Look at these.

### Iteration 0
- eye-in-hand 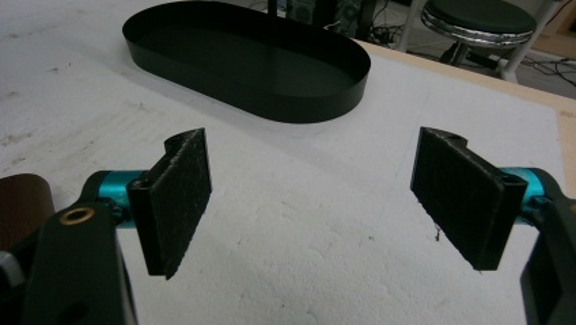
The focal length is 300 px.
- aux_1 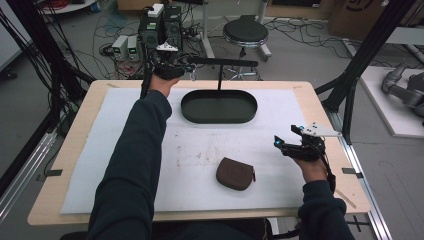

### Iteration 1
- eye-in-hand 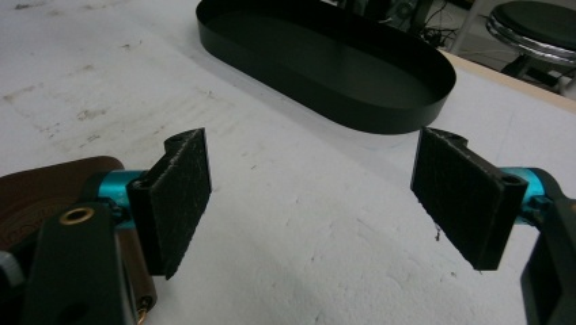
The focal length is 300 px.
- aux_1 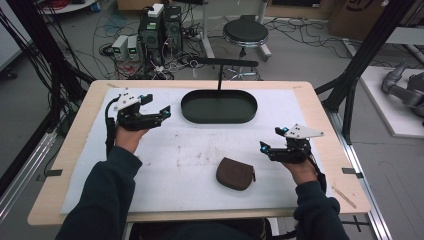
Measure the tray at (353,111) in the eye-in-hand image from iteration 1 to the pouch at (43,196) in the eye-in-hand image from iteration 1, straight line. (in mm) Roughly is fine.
218 millimeters
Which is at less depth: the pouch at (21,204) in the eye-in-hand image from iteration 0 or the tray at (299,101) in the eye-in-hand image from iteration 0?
the pouch
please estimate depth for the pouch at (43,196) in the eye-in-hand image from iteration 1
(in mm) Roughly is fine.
162 millimeters
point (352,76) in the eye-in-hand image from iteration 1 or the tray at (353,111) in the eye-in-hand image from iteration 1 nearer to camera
the tray at (353,111) in the eye-in-hand image from iteration 1
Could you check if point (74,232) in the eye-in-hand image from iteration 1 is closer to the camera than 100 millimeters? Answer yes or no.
yes
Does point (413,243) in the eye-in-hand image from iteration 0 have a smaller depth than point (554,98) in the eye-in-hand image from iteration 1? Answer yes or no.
yes
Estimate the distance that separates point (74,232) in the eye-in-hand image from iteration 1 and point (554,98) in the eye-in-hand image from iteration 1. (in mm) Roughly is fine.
450 millimeters
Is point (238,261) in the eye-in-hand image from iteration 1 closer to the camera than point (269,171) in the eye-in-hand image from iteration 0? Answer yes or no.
yes
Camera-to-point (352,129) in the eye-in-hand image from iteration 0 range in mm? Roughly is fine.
272 millimeters
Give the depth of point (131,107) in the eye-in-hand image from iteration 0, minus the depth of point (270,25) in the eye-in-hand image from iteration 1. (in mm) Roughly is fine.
-101 millimeters
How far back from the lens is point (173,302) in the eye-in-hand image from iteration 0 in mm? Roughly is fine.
160 millimeters
